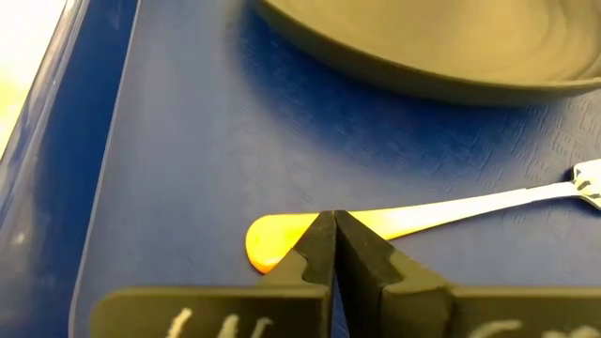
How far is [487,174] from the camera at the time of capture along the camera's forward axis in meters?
0.14

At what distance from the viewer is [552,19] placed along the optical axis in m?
0.18

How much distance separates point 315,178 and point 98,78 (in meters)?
0.11

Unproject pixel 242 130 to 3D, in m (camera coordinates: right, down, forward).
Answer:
(-0.027, -0.019, 0.140)

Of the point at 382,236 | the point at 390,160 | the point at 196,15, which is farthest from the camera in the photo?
the point at 196,15

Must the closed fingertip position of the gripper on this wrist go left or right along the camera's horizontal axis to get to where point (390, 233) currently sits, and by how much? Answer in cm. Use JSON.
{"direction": "right", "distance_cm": 2.3}

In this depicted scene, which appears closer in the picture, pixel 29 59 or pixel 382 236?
pixel 382 236

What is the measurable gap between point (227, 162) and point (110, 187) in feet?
0.15

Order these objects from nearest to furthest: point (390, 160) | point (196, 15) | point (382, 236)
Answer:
point (382, 236)
point (390, 160)
point (196, 15)

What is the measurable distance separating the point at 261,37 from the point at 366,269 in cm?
14.8

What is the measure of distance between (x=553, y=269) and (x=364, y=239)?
0.303 ft

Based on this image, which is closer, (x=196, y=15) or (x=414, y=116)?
(x=414, y=116)

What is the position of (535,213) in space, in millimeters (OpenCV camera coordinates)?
(100, 18, 128)

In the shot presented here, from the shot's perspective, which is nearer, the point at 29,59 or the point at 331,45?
the point at 331,45

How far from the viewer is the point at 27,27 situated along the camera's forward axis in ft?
0.52

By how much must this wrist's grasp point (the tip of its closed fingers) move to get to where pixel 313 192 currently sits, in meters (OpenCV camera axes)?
(-0.006, -0.010, 0.019)

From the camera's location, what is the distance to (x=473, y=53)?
16.9 cm

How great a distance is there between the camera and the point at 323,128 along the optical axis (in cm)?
14.3

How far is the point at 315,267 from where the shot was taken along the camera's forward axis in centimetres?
6.5

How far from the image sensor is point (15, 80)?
14.1cm

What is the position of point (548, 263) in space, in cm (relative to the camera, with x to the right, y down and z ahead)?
(9.7, 3.6, 11.9)

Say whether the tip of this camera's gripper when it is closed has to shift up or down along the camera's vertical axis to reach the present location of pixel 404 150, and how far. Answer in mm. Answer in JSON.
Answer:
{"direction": "up", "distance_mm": 28}

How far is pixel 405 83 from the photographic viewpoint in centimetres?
12.7

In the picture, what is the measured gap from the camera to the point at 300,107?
0.15 meters

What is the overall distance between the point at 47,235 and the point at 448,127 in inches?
6.66

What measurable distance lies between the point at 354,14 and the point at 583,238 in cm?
15.7

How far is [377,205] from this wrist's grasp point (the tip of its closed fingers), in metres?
0.03
